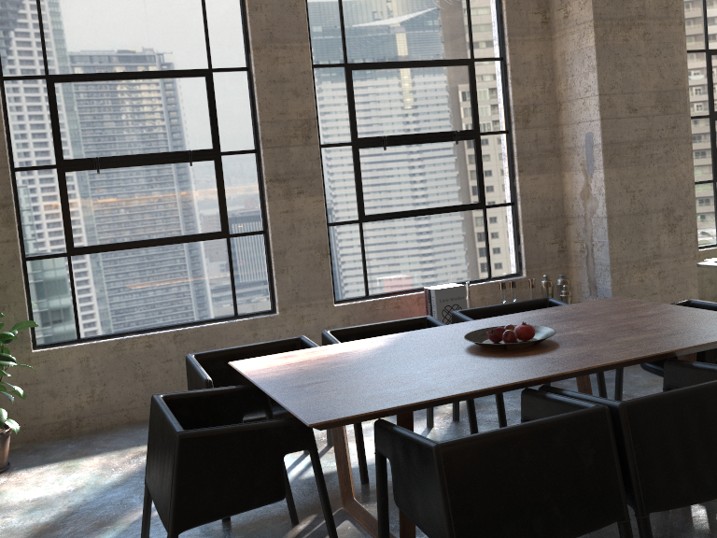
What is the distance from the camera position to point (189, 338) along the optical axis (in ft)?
20.2

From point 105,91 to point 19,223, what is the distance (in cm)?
111

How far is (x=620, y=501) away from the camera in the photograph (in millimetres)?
2909

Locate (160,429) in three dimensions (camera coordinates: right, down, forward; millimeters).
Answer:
(-822, 663, 3453)

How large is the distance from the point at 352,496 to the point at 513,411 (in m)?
1.74

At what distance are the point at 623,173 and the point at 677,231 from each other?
0.76m

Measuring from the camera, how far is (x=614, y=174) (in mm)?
6797

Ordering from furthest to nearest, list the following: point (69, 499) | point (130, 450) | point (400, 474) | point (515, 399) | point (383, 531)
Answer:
point (515, 399) > point (130, 450) > point (69, 499) > point (383, 531) > point (400, 474)

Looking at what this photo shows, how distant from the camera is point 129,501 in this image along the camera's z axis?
177 inches

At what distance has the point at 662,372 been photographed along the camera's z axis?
4.57 meters

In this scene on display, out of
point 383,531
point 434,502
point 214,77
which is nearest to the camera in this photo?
point 434,502

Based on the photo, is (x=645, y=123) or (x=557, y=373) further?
(x=645, y=123)

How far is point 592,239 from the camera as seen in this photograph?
276 inches

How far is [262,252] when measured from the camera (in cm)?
641

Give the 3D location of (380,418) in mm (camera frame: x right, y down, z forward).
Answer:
(83, 567, 3157)

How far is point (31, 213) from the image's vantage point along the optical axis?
5.77m

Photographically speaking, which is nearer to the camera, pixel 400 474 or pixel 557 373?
pixel 400 474

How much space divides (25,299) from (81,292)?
38 cm

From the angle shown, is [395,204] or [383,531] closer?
[383,531]

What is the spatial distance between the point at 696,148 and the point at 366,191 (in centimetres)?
346

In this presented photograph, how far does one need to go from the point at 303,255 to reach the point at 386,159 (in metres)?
1.06

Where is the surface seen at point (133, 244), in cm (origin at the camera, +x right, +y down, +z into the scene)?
(-164, -18, 604)

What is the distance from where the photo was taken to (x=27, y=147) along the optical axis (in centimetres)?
574
